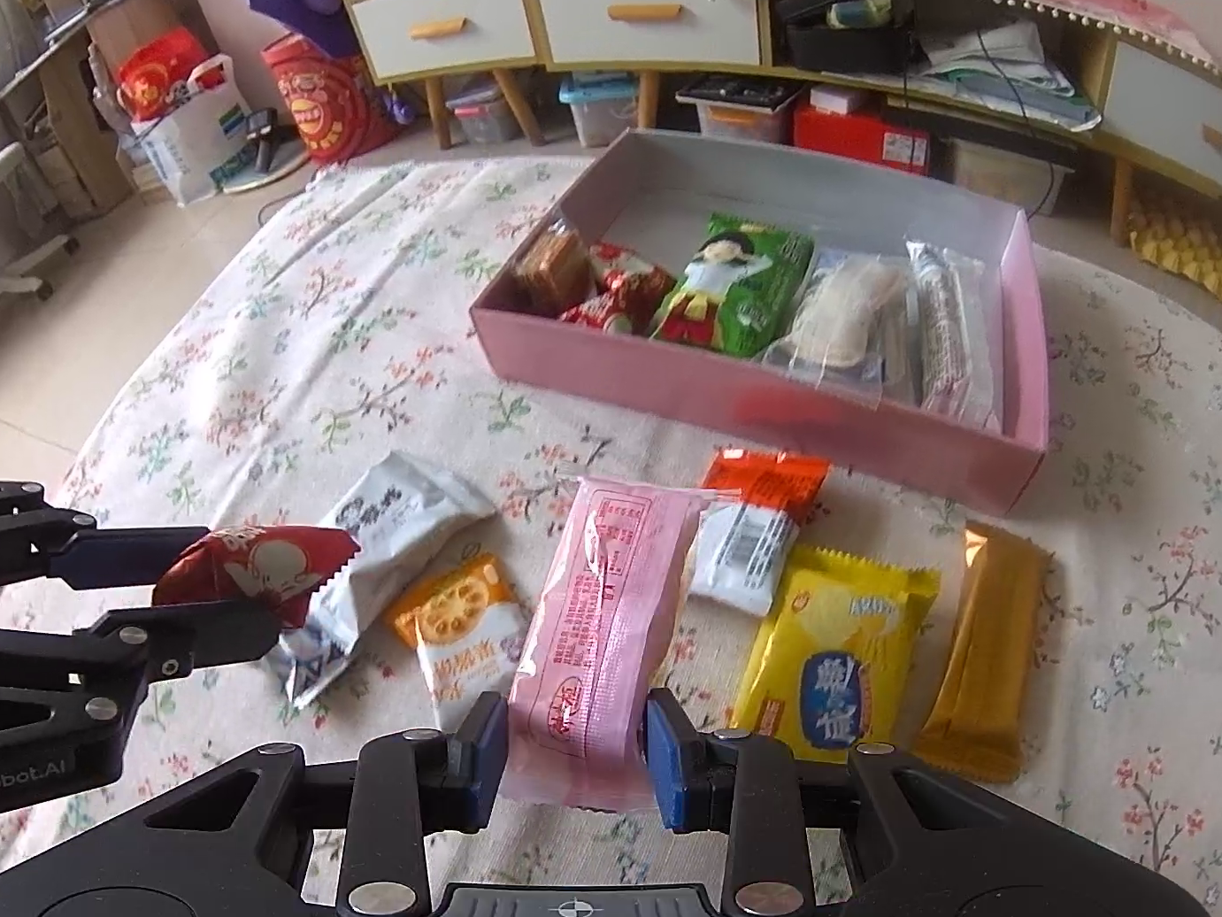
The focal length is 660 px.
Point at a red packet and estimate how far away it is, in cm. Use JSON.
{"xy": [273, 564], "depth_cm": 16.8}
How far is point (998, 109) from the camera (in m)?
0.649
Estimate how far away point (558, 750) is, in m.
0.133
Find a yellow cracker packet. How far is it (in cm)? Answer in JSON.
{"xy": [829, 664], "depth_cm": 20.0}
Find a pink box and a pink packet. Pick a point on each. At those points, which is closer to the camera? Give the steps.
Pink box: at (652, 193), depth ~ 38.2 cm
Pink packet: at (603, 628), depth ~ 14.1 cm
Depths: 14.1 < 38.2
Answer: pink packet
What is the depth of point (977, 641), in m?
0.201
